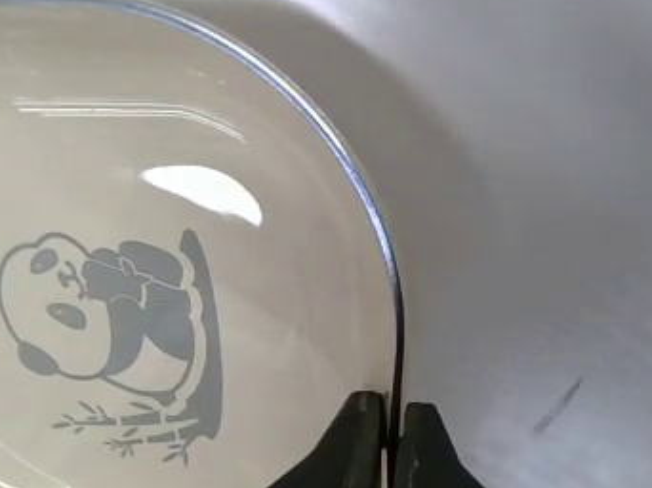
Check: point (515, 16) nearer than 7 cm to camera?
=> no
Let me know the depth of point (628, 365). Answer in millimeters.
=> Maybe 155 mm.
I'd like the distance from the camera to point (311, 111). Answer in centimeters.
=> Somewhere near 14.6 cm.
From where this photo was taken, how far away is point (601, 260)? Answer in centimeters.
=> About 14.8 cm.
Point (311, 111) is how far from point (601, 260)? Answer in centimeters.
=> About 6.5 cm apart.
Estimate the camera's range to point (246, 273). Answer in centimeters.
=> The depth is 15.8 cm.
